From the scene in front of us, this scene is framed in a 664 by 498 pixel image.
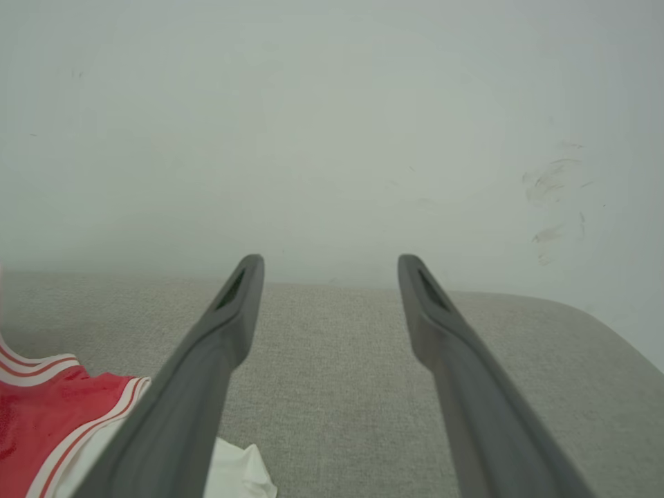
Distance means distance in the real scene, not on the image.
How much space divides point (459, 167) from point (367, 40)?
0.749 feet

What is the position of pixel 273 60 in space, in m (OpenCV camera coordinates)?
(-0.085, -0.272, 0.474)

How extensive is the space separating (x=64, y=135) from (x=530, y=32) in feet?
2.38

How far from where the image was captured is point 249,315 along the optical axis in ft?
0.29

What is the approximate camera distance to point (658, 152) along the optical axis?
49.6 centimetres

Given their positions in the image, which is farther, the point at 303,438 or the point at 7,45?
the point at 7,45

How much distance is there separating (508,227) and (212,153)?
19.57 inches

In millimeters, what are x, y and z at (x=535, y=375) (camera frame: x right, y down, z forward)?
(176, 110, 291)

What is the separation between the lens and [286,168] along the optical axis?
0.53 meters

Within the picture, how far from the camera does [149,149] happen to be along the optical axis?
1.746ft

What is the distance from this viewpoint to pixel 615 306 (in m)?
0.60

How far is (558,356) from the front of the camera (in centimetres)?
31.8

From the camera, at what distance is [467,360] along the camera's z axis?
70 millimetres

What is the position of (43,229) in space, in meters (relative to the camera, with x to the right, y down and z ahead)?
(-0.541, -0.036, 0.601)

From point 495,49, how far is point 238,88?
14.49 inches

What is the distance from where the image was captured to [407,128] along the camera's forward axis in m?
0.50

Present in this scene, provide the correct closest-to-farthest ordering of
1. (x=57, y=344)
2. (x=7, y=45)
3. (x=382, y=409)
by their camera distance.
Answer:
(x=382, y=409) < (x=57, y=344) < (x=7, y=45)

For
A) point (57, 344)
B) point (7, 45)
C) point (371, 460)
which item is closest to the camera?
point (371, 460)

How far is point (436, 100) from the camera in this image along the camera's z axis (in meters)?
0.48

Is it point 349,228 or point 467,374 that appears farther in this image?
point 349,228

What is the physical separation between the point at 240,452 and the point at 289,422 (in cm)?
3.7

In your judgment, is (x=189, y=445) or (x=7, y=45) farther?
(x=7, y=45)

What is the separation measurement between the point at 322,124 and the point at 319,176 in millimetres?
79
